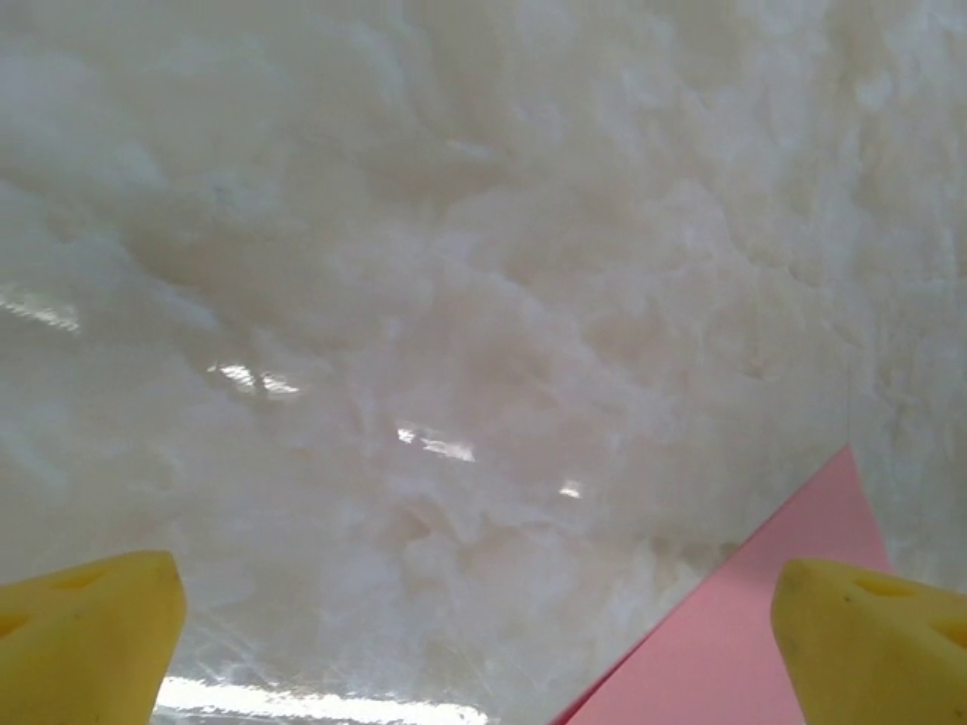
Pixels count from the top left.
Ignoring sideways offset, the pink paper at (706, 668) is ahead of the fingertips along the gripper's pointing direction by 3 inches.
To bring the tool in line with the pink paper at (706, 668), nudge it right.
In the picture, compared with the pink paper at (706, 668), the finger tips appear higher.
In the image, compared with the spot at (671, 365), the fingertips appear lower.
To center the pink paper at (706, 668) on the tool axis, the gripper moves 3 inches right and 5 inches down.
